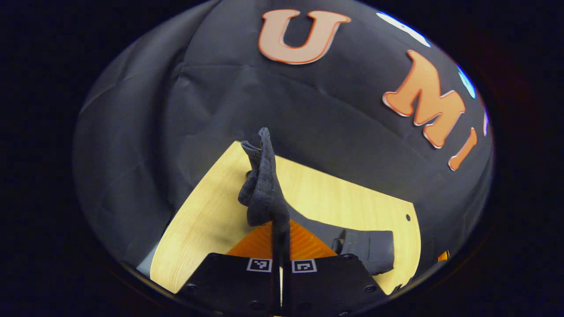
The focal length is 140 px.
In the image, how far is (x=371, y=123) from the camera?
0.437m

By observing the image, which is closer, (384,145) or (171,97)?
(171,97)

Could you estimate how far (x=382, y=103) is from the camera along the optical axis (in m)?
0.373

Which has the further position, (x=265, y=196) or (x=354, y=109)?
(x=354, y=109)

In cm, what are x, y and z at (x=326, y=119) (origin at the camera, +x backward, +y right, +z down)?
(-48.3, 16.3, -17.6)

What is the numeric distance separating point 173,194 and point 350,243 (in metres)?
0.842

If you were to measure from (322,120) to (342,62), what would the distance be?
261 millimetres

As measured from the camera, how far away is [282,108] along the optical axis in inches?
19.32

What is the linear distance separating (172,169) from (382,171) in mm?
991

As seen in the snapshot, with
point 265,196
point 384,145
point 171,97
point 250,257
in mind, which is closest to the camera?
point 250,257

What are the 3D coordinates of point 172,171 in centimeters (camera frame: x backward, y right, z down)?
(-53.1, -53.0, 6.0)

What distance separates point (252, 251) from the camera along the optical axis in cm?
8.3

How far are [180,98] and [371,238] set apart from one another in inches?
36.04

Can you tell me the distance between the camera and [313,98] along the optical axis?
443mm

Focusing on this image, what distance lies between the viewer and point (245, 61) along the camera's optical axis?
37.2cm

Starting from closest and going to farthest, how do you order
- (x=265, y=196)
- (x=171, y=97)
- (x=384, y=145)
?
(x=265, y=196)
(x=171, y=97)
(x=384, y=145)

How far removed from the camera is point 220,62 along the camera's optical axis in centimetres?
36.9

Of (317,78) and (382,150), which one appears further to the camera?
(382,150)

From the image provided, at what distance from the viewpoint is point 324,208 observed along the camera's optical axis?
1.440 feet

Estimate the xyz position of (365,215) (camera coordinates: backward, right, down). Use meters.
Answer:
(-0.449, 0.328, 0.245)

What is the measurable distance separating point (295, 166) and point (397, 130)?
45.7 cm

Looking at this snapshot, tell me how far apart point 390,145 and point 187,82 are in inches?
33.32

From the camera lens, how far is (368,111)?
414 millimetres
